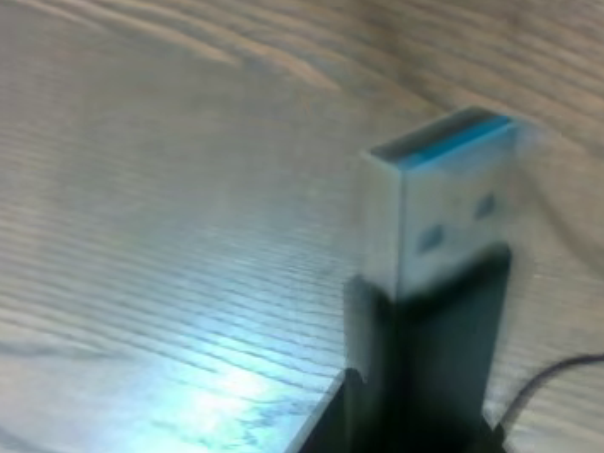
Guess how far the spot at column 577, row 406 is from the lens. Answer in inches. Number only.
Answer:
13.3
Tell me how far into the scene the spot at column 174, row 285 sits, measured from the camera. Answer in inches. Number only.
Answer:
13.7
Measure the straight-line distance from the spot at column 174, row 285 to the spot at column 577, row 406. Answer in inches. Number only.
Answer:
10.4
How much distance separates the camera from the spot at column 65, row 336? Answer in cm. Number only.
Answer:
35.2
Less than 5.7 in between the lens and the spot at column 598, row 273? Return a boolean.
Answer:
false
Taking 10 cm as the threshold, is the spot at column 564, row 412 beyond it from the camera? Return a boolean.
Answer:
true
